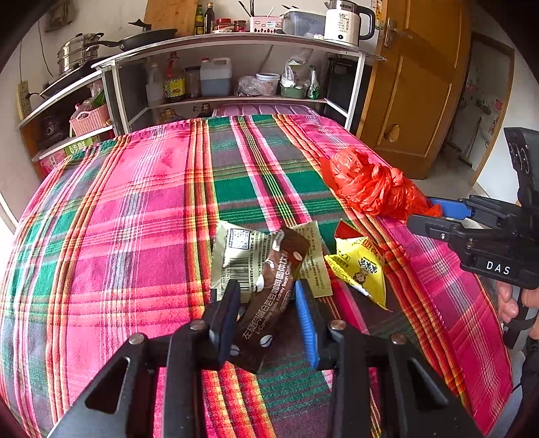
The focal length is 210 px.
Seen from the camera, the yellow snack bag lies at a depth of 12 centimeters.
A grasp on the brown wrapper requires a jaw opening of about 2 centimeters.
